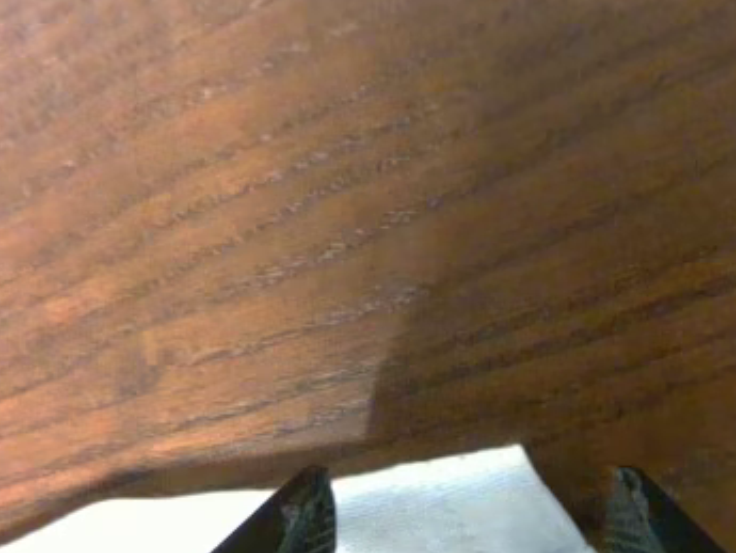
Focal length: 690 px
### Distance between pixel column 353, row 62 and pixel column 592, row 434 please
(Unit: cm) Leave out the unit.
7

### i need the depth for pixel column 592, row 434
(Unit: cm) Leave out the unit.
10

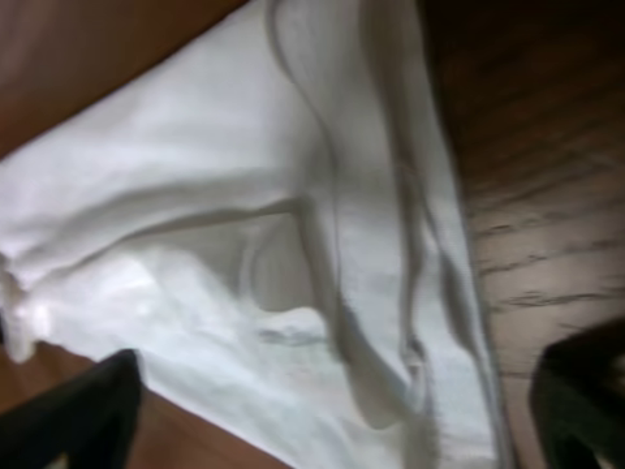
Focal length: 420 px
### Distance between pixel column 21, row 228 and pixel column 379, row 82 please
(Unit: cm) Leave out the unit.
32

### i need the depth for pixel column 47, row 448
(Unit: cm) Leave out the unit.
7

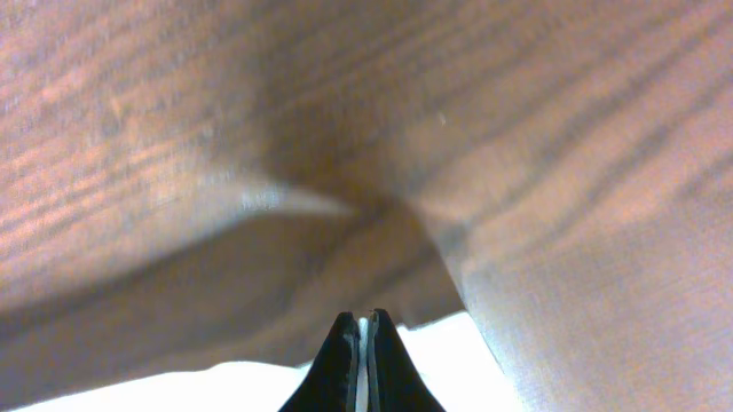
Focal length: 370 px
### Distance between pixel column 645, row 30 and pixel column 300, row 102 please
(Unit: cm) Leave out the unit.
12

### i need the depth for pixel column 645, row 30
(Unit: cm) Leave out the unit.
12

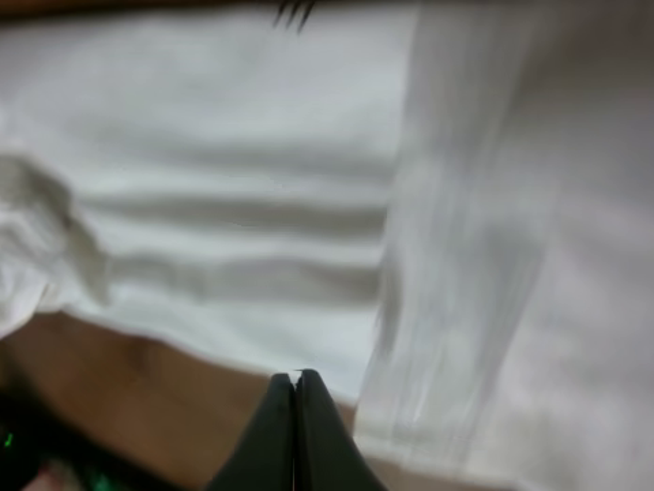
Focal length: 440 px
### Distance between pixel column 540, row 321 and pixel column 284, row 337 please
(Unit: cm) Leave out the unit.
11

### i need the depth for pixel column 360, row 247
(Unit: cm) Leave out the unit.
17

